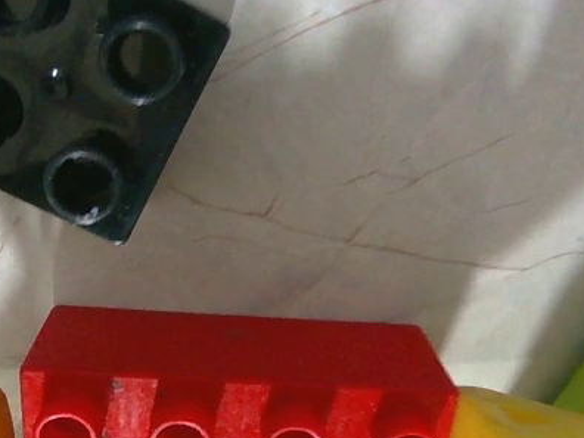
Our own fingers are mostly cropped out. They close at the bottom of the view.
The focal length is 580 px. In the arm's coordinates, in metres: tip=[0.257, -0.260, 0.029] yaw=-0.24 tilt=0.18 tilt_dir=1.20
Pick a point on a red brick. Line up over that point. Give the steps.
Red brick: pixel (233, 362)
Where the gripper would land: (222, 420)
Error right in the image ≈ 0.002 m
Error up in the image ≈ 0.013 m
Image right, in the arm's axes = (cos(yaw), sin(yaw)) = (cos(-0.24), sin(-0.24)) = (0.971, -0.238)
Image up, in the arm's axes = (-sin(yaw), cos(yaw)) = (0.238, 0.971)
Move = error right × image right + error up × image up = 0.002 × (0.971, -0.238) + 0.013 × (0.238, 0.971) = (0.005, 0.012) m
Goal = tip + move = (0.257, -0.260) + (0.005, 0.012) = (0.262, -0.248) m
Distance to move = √(0.005² + 0.012²) = 0.013 m
Already lined up (within 0.02 m)? 0.013 < 0.02, so yes
